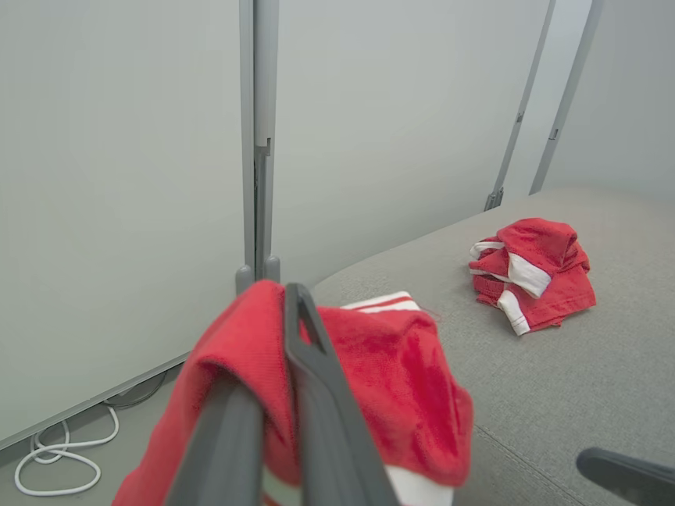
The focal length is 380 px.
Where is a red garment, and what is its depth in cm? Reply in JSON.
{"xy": [530, 260], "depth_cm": 43.8}
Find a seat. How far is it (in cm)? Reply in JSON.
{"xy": [652, 381], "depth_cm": 37.9}
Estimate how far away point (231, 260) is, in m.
0.787
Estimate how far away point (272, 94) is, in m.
0.679
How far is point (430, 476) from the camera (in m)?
0.105
